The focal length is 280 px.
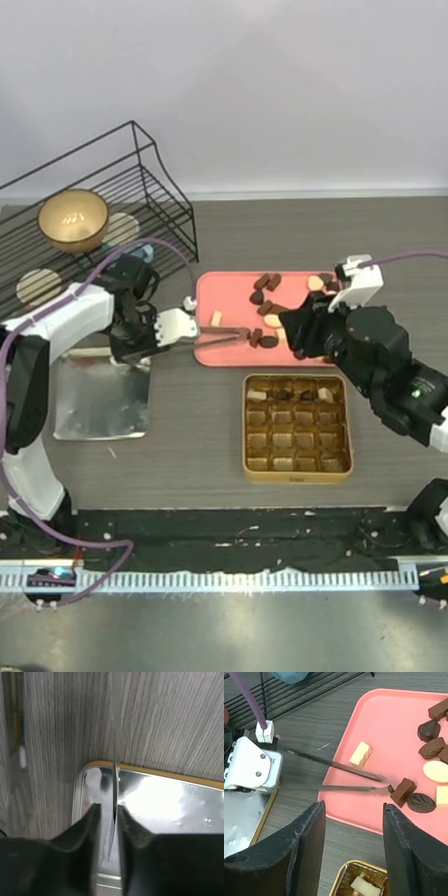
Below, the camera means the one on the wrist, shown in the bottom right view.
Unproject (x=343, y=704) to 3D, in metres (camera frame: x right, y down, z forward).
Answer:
(0.014, -0.135, 0.476)

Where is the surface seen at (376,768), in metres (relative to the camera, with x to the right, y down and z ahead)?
(0.058, -0.022, 0.402)

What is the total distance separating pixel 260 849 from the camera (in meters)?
0.09

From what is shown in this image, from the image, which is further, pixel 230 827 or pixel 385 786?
pixel 230 827

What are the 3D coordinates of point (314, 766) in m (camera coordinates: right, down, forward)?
(-0.034, -0.029, 0.453)

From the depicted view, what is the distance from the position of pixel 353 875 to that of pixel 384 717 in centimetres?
23.8

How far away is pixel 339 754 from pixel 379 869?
0.647 ft

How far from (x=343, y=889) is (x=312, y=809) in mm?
219

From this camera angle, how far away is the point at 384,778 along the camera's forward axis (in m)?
0.39

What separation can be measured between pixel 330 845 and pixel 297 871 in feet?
1.02

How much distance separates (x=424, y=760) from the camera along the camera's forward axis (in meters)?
0.38

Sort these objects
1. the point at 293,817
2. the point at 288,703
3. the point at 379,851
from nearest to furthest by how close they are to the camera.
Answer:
the point at 379,851, the point at 293,817, the point at 288,703

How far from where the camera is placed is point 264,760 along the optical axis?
0.994 feet

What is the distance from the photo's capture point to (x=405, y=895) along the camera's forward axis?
0.08 m

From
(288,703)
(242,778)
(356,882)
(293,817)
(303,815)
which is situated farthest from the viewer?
(288,703)

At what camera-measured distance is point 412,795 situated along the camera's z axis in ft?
1.14

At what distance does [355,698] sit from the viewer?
0.47 meters

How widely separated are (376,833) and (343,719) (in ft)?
0.66

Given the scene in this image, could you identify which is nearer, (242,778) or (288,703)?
(242,778)

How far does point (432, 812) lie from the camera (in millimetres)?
346

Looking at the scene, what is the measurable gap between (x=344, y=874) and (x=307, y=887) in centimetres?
22.1

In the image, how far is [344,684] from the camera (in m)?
0.49

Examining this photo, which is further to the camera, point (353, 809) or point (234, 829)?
point (234, 829)
